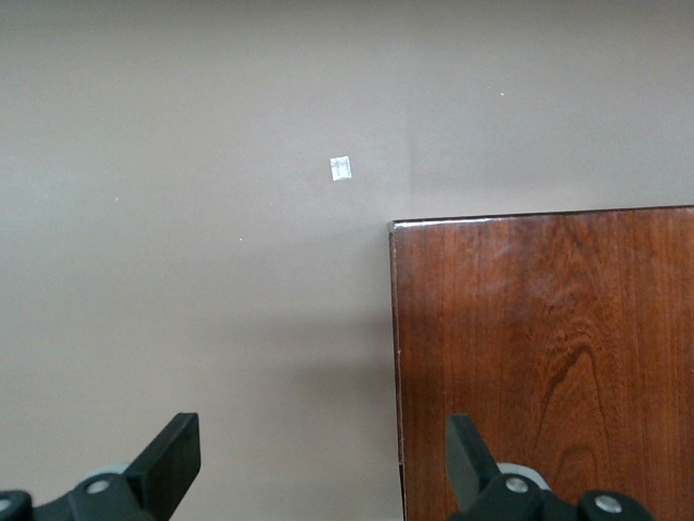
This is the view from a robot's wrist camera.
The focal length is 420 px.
What's the camera depth reading for the spot at pixel (472, 67) in cm? Digits only. 54.0
What's the camera depth reading for the spot at pixel (316, 474) in cm? Digits only. 59.7
What's the camera depth reading for the spot at pixel (112, 231) in cm? Digits only. 58.4
What's the camera depth reading for the spot at pixel (40, 255) in cm? Digits only. 59.3
What's the camera depth reading for the spot at pixel (275, 16) in cm? Digits only. 54.7
What's the camera depth reading for the spot at pixel (637, 105) in cm? Digits only. 53.2
Under 80cm from the camera, the spot at pixel (449, 250)? Yes or no? yes
